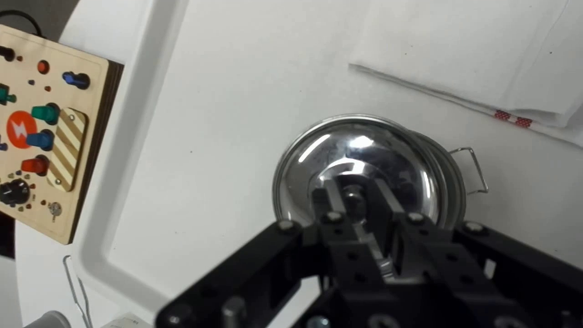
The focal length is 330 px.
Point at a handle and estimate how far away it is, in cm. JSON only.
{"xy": [484, 189], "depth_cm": 25.2}
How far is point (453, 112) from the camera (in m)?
0.254
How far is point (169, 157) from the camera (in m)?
0.333
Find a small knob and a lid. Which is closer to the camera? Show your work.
Small knob: at (78, 80), depth ≈ 31.4 cm
Lid: at (357, 147), depth ≈ 18.1 cm
Comparison: 18.1 < 31.4
Closer to the camera: lid
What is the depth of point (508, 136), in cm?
24.5
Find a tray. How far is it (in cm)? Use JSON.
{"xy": [239, 74], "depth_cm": 30.4}
